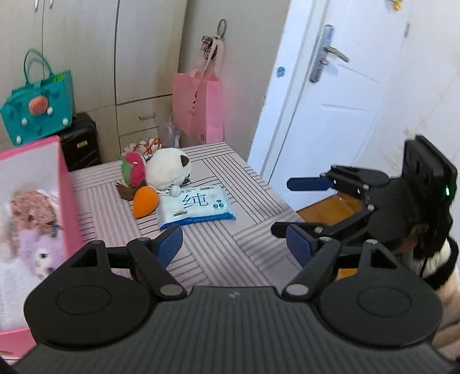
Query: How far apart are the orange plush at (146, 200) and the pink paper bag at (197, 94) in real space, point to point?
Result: 59.2 centimetres
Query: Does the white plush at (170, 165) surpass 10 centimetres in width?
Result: no
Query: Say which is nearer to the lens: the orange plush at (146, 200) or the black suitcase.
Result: The orange plush is closer.
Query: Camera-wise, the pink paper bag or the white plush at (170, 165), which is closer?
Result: The white plush is in front.
